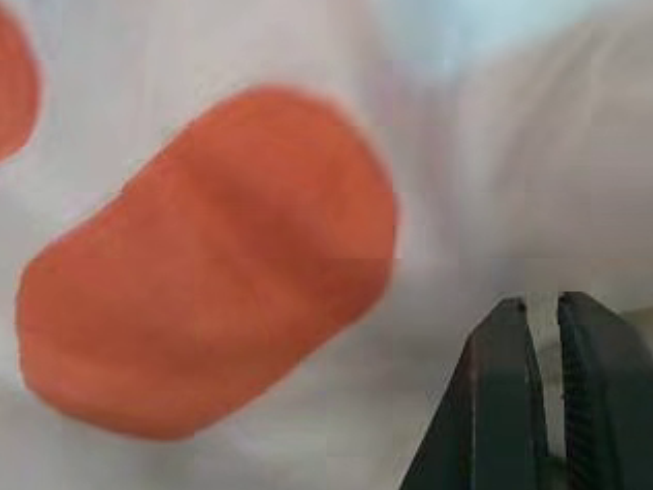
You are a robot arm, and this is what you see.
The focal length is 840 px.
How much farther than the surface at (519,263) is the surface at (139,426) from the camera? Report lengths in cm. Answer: 2.4
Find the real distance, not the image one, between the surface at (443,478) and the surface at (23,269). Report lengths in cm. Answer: 8.4
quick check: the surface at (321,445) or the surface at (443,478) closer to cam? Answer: surface at (443,478)
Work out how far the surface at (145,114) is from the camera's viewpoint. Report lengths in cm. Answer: 12.7
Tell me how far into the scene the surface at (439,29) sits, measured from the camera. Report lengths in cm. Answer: 10.5
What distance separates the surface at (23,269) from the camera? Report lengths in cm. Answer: 13.6
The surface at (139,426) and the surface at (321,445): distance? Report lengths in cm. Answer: 2.8
